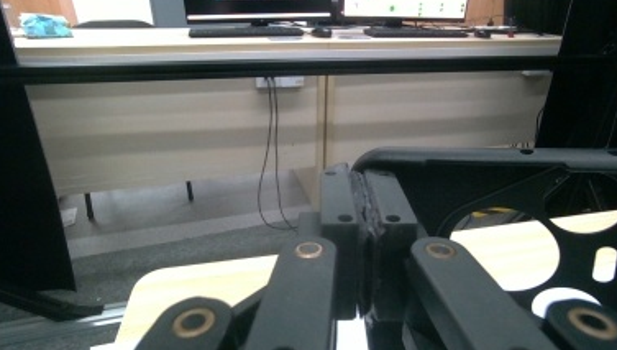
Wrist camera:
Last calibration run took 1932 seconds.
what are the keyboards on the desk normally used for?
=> Typing on a computer
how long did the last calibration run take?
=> 1932 seconds
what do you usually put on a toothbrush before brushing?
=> Toothpaste
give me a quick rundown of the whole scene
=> A dark gripper is in the foreground with its jaws together, next to a black piece with round cutouts over a pale wood-look surface. Behind it is a long light-coloured desk with two monitors and keyboards, plus a crinkled blue item at the left end. Cables hang down below the desk to a grey floor.
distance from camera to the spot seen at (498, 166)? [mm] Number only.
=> 107
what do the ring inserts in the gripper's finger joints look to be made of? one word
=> Metal
